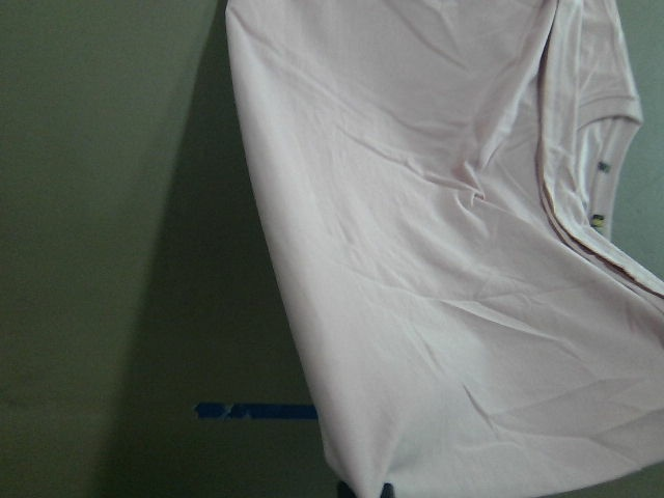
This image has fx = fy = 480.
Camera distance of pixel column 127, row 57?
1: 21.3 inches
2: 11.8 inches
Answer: 2
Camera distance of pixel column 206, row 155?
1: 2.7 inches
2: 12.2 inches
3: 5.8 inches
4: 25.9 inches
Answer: 2
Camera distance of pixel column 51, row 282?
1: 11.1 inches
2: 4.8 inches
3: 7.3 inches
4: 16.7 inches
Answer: 1
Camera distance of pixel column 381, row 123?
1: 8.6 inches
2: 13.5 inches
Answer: 2
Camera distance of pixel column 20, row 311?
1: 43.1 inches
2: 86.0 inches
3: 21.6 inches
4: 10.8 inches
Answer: 4
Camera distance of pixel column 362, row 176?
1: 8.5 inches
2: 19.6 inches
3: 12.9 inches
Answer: 3
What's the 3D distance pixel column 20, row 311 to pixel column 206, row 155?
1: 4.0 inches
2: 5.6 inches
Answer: 2
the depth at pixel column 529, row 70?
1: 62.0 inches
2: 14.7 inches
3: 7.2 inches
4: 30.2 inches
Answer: 2
